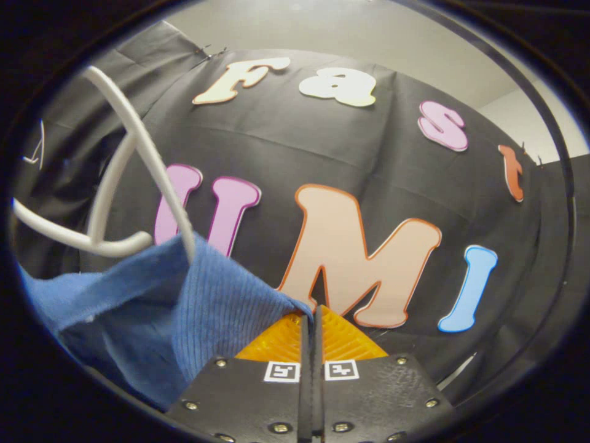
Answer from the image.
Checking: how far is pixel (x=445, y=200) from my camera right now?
about 38.5 centimetres
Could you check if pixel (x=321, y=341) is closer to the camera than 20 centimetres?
yes
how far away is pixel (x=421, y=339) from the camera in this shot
about 34.9 centimetres
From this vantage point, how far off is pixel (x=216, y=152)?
about 44.3 centimetres
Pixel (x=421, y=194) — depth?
about 39.4 centimetres
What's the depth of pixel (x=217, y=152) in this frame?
about 44.3 centimetres
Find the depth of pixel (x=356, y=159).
about 41.8 centimetres
